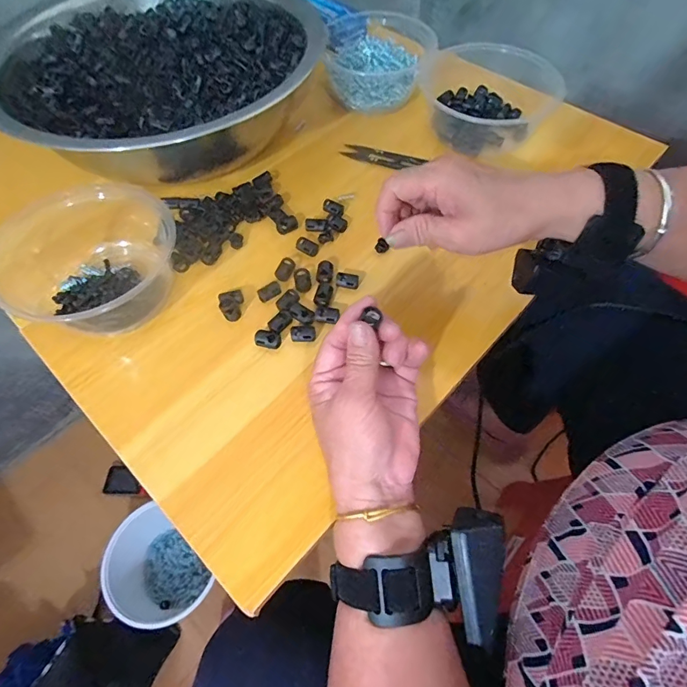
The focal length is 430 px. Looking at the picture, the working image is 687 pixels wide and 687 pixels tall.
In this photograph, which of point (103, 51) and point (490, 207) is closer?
point (490, 207)

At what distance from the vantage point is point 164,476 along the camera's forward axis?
29.1 centimetres

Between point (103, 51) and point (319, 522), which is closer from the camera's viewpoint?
point (319, 522)

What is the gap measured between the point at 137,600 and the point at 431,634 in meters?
0.543

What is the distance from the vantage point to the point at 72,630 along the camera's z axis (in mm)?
607

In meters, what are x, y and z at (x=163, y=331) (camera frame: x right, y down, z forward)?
(-0.149, -0.010, 0.356)

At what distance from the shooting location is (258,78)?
0.457 metres

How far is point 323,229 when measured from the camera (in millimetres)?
407

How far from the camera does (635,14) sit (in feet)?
2.208

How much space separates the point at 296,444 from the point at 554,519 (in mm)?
196

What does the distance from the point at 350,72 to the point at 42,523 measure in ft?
2.934

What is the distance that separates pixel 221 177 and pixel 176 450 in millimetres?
290

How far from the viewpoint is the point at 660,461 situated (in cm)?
27.5

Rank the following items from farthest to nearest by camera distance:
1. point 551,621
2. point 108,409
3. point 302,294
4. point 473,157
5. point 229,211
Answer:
point 473,157 → point 229,211 → point 302,294 → point 108,409 → point 551,621

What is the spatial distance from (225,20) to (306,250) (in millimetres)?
315

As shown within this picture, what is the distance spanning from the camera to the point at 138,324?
36.0 cm

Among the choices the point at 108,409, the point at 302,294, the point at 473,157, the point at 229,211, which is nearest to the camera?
the point at 108,409

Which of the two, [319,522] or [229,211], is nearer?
[319,522]

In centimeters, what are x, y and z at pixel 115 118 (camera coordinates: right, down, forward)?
(-24.1, -23.7, 45.5)

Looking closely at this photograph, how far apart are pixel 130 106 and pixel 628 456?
57.7 cm

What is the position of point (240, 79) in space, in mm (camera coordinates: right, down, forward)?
(-111, -285, 465)

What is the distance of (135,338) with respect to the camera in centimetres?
35.3

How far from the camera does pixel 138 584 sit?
0.621 m
